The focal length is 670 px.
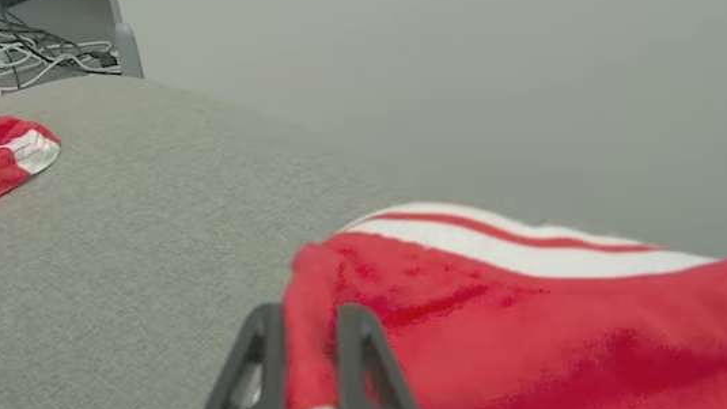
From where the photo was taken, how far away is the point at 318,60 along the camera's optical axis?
80.9 centimetres

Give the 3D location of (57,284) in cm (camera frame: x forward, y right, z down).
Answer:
(29.7, -14.2, 3.6)

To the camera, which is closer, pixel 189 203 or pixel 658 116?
pixel 189 203

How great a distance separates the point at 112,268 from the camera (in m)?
0.308

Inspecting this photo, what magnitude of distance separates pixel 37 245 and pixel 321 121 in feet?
1.801

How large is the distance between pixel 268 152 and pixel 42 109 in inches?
8.09

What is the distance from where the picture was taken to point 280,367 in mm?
90

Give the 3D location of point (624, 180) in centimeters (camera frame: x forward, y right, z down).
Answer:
(62.1, 23.3, -2.1)

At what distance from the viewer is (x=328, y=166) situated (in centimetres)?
40.9

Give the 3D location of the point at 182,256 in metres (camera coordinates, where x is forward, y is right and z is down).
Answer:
(0.317, -0.088, 0.025)

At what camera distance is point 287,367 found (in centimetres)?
9.1

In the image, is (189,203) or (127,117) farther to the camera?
(127,117)

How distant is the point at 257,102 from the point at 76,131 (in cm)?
46.8

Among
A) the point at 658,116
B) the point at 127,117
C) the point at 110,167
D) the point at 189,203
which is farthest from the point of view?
the point at 658,116

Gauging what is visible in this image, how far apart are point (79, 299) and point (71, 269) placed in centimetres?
2.6

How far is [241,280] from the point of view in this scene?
11.76 inches

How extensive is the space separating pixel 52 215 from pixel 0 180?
4.9cm

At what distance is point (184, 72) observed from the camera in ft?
3.270

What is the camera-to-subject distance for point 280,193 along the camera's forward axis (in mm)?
374

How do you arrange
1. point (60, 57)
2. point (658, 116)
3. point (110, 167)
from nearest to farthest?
point (110, 167) < point (658, 116) < point (60, 57)

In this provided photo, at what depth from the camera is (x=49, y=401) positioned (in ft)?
0.775

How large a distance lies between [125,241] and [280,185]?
0.094 metres
